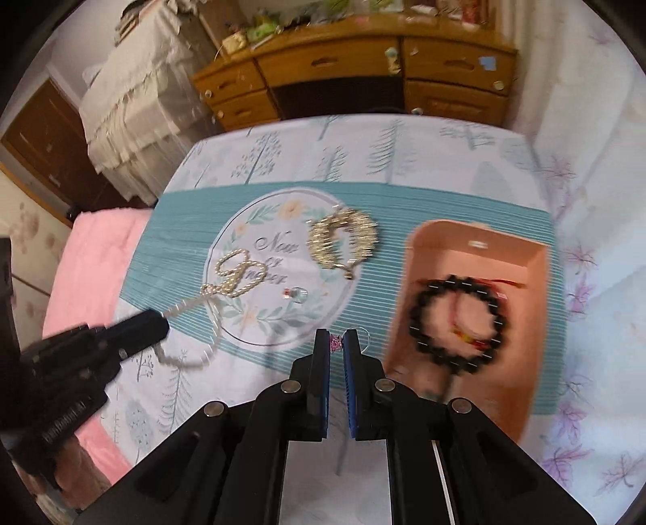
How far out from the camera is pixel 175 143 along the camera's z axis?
3.020 ft

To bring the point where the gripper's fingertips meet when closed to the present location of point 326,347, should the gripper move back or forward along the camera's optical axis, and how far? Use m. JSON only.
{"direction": "back", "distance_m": 0.023}

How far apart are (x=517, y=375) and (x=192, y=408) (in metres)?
0.35

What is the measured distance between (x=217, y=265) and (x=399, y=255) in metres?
0.22

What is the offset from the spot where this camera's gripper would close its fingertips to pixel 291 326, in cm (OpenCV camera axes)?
(-4.3, 1.1, 11.2)

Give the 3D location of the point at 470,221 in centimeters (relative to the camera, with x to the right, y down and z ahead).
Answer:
(15.0, -6.2, 23.6)

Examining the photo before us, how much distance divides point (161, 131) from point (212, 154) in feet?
2.95

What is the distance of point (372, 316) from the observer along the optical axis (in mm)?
226

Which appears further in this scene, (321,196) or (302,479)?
(321,196)

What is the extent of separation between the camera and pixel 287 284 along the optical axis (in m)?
0.26

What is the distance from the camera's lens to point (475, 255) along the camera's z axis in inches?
8.59

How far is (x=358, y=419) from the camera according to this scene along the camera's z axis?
6.9 cm

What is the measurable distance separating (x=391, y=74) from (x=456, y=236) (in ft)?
2.29

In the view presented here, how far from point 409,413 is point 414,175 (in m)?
0.28

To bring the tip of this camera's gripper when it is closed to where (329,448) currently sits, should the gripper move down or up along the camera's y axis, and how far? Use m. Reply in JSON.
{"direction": "down", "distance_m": 0.120}

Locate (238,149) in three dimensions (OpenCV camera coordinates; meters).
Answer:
(-0.175, -0.236, 0.387)

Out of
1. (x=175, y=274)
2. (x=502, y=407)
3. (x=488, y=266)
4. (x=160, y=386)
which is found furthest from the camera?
(x=175, y=274)

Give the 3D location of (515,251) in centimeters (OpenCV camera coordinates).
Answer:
(17.0, -2.5, 18.6)

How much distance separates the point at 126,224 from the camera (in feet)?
2.15

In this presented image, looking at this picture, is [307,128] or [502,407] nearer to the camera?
[502,407]

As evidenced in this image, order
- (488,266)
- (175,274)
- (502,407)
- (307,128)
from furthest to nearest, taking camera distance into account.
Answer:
(307,128)
(175,274)
(488,266)
(502,407)

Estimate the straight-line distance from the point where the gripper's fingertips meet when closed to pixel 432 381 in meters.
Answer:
0.12

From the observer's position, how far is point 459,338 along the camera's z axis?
0.20 metres

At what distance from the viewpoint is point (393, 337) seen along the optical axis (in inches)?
6.77

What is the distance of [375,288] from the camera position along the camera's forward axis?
236mm

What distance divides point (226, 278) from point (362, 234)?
0.17 meters

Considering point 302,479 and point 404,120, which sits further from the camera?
point 404,120
